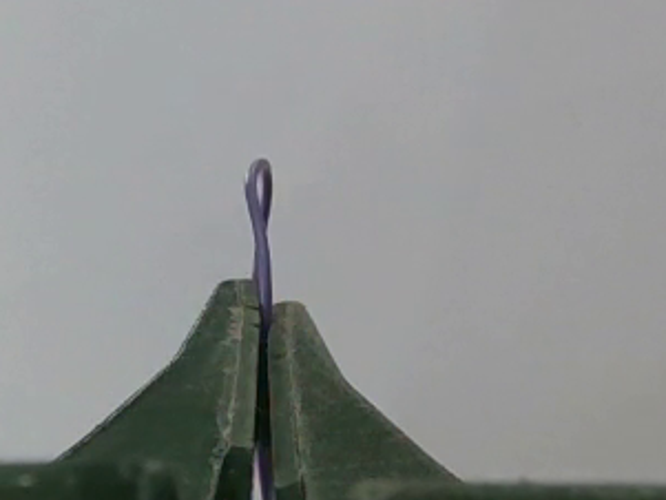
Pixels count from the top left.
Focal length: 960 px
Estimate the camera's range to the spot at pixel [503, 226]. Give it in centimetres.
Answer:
59.8 cm
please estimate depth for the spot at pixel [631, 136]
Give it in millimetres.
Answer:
602 mm
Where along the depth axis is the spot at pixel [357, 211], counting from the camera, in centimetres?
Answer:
59.4 cm
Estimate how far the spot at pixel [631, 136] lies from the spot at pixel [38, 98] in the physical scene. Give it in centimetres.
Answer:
37.0 cm
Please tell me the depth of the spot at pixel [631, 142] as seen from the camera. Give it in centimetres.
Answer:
60.2 cm
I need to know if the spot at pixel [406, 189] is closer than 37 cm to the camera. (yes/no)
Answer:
no
